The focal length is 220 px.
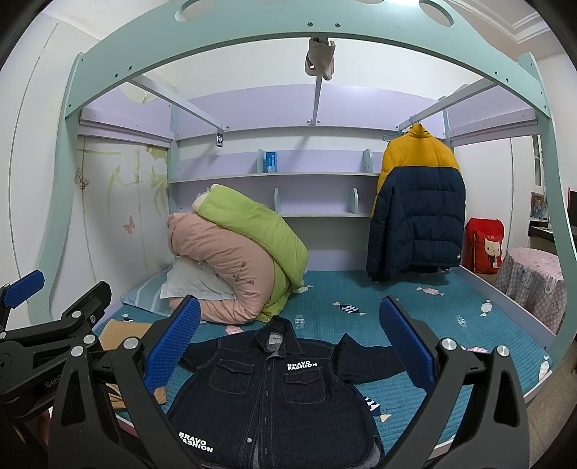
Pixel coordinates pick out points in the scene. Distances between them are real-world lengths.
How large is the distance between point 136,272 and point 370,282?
1.321 m

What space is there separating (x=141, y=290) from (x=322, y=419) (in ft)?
3.219

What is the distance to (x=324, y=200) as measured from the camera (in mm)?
1295

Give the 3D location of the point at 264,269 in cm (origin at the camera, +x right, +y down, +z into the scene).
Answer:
(-9.6, 13.8, 88.3)

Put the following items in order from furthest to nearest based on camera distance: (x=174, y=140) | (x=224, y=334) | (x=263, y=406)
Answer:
(x=174, y=140)
(x=224, y=334)
(x=263, y=406)

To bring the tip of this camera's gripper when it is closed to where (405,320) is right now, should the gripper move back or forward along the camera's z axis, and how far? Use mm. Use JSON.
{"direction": "back", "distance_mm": 46}

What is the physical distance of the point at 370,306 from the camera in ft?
3.154

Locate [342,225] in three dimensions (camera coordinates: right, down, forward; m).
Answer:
(0.329, -0.061, 1.340)

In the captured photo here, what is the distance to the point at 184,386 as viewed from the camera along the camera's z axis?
484mm

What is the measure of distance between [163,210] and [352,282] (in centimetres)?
125.4

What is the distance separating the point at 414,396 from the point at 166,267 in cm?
145.7

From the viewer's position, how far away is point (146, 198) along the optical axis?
1.082 meters

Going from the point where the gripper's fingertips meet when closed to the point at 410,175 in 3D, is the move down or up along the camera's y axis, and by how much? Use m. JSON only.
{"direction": "up", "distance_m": 0.323}

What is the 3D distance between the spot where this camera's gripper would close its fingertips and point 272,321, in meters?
0.745

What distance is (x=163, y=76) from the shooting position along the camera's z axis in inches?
39.84

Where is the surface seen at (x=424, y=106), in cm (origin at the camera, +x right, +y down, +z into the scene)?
(90.0, -84.4, 107.6)

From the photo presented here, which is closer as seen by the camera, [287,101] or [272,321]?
[272,321]

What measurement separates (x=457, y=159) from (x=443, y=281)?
0.846m

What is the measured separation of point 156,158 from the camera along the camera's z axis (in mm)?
1136

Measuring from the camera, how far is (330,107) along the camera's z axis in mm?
1162

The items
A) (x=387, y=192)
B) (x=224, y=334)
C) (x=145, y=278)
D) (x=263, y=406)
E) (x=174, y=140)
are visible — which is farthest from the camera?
(x=174, y=140)

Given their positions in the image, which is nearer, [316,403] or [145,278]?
[316,403]

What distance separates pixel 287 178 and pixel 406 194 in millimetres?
671

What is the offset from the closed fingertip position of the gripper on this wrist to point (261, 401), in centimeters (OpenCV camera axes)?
(-7.5, 41.7, 34.8)

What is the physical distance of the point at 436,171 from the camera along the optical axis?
35.62 inches

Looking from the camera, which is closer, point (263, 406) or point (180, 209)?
point (263, 406)

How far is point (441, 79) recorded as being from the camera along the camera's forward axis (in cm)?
101.5
